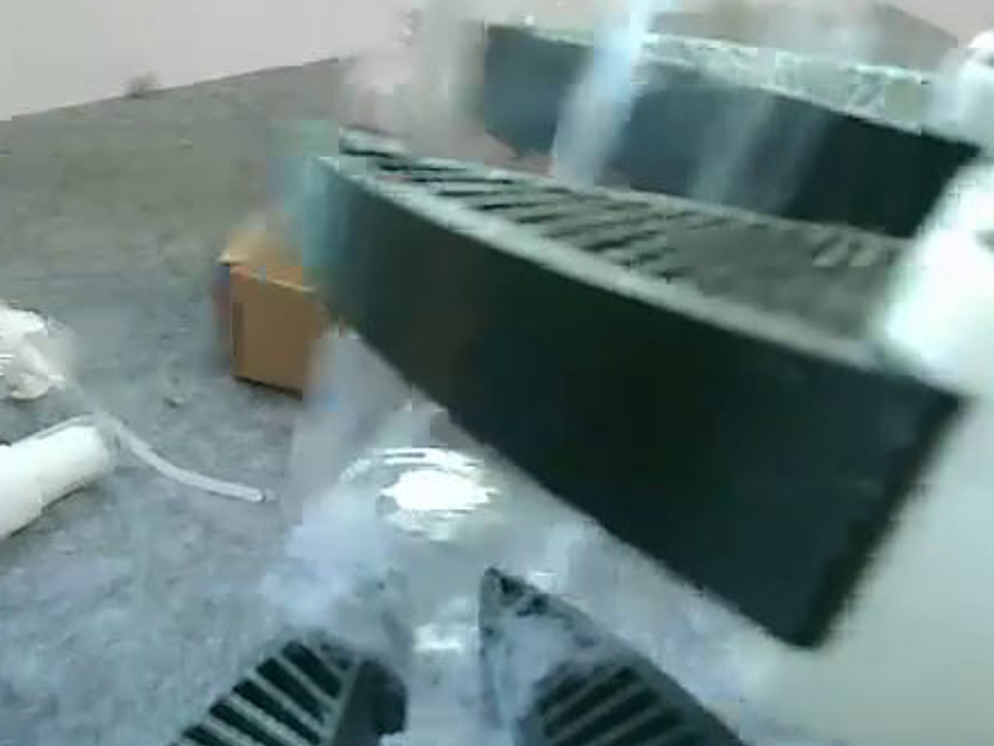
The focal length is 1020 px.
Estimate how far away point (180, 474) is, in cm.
28.9
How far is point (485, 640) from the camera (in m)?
0.12
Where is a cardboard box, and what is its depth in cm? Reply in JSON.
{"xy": [269, 310], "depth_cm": 30.0}
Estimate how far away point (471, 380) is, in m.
0.08
